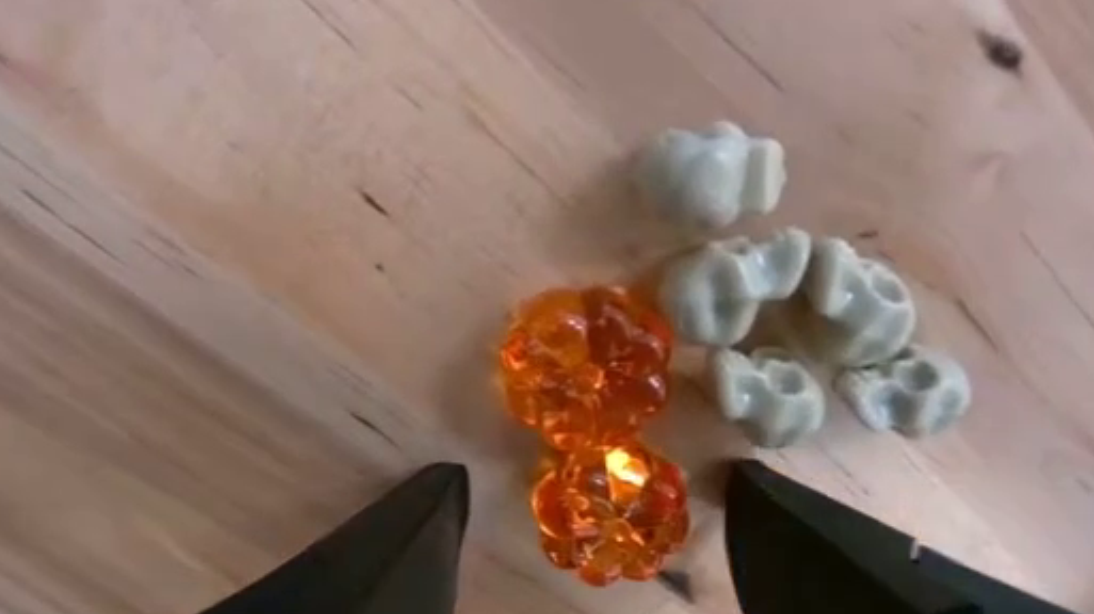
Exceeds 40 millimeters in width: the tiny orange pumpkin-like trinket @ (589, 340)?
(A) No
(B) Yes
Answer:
(A) No
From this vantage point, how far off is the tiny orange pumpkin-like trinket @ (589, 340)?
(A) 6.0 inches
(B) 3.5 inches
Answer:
(B) 3.5 inches
